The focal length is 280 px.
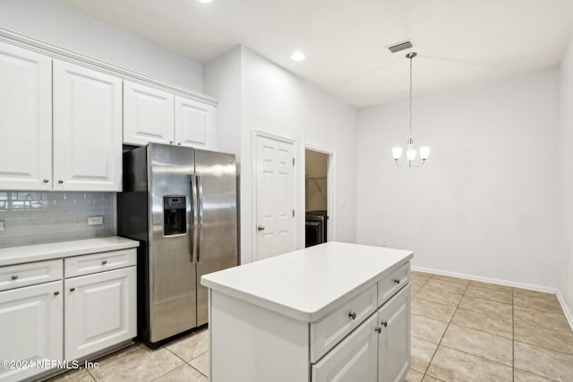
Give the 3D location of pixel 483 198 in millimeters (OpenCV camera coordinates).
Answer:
(2917, 106, 4160)

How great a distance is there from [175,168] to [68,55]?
1173 millimetres

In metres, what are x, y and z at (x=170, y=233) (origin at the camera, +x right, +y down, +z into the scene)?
(-1.02, 0.38, 2.47)

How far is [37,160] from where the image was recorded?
2.09 meters

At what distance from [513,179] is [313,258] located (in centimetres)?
372

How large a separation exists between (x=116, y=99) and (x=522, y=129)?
196 inches

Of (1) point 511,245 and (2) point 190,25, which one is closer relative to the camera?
(2) point 190,25

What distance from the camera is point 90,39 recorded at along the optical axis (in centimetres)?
265

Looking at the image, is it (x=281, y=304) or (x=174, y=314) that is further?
(x=174, y=314)

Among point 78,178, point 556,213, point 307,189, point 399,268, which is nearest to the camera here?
point 399,268

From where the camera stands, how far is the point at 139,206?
96.6 inches

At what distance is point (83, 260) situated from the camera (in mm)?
2121

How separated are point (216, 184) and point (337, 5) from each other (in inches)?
77.9

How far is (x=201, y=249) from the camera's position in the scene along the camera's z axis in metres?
2.67

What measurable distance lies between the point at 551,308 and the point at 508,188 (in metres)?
1.59

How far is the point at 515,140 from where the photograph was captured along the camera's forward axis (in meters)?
3.96

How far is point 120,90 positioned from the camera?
2.54 meters

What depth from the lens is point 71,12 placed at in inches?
99.7

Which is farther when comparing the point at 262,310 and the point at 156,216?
the point at 156,216

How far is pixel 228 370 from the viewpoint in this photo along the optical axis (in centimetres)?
132

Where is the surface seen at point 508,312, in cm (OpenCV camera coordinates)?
(244, 134, 309)

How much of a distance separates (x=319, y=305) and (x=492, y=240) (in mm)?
4180

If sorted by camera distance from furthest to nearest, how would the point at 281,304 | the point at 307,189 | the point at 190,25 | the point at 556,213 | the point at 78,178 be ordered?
the point at 307,189 > the point at 556,213 > the point at 190,25 > the point at 78,178 > the point at 281,304
